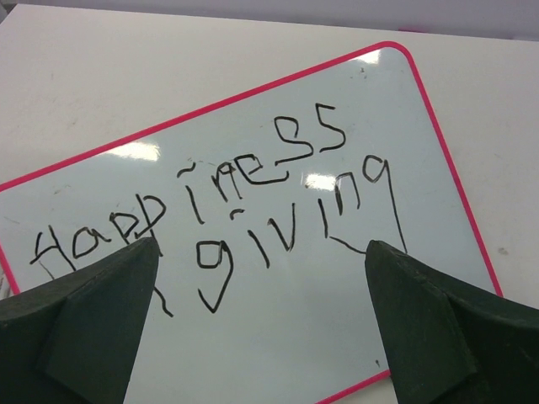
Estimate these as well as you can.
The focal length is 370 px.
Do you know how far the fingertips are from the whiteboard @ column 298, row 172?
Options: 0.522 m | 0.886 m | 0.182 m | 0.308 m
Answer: 0.182 m
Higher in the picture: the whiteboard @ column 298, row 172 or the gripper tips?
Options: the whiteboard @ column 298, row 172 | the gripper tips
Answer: the whiteboard @ column 298, row 172
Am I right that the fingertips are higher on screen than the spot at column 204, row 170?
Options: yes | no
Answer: no
